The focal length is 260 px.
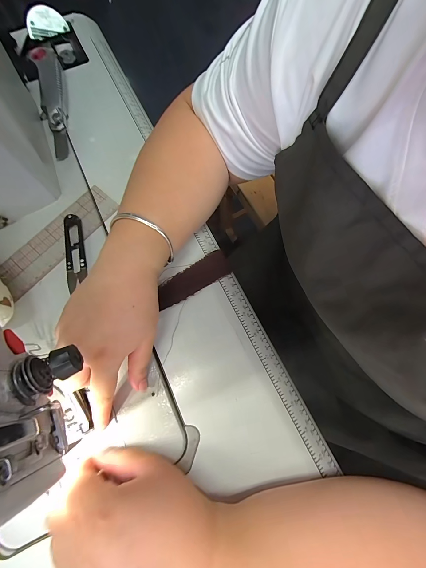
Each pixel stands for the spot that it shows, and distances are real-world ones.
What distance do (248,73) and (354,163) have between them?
12.8cm

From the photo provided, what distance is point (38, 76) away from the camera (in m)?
0.380

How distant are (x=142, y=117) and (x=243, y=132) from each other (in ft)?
0.669

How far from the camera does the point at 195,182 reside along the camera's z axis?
0.263m

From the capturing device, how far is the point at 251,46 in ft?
0.708

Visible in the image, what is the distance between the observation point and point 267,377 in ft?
0.859

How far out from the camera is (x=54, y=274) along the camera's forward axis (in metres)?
0.295

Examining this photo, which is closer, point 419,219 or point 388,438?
point 419,219

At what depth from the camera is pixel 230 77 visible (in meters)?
0.237

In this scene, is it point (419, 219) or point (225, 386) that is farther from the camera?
point (225, 386)

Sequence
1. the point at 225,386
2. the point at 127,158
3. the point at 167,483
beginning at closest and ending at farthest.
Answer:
the point at 167,483, the point at 225,386, the point at 127,158

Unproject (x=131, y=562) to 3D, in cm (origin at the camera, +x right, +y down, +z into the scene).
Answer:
(-5.2, 17.8, 16.4)

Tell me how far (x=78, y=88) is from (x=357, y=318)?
0.507 metres

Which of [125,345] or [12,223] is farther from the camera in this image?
[12,223]

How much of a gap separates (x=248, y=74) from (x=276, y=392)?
0.297 m

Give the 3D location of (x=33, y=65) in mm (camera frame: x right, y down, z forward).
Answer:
(-264, -321, 377)

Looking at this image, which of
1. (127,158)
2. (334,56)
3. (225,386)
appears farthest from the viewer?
(127,158)

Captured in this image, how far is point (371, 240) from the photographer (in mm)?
197

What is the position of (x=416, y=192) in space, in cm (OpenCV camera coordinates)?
(13.9, -6.2, 17.5)

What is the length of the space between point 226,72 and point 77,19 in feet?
1.286

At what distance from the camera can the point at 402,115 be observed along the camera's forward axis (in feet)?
0.531

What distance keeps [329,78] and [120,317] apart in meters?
0.235

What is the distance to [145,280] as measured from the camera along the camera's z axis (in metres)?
0.226
